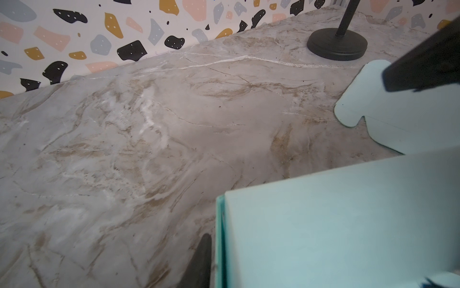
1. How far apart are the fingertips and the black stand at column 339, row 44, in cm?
41.0 cm
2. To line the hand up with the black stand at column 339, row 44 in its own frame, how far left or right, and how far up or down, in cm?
right: 23.1 cm and up: 12.1 cm
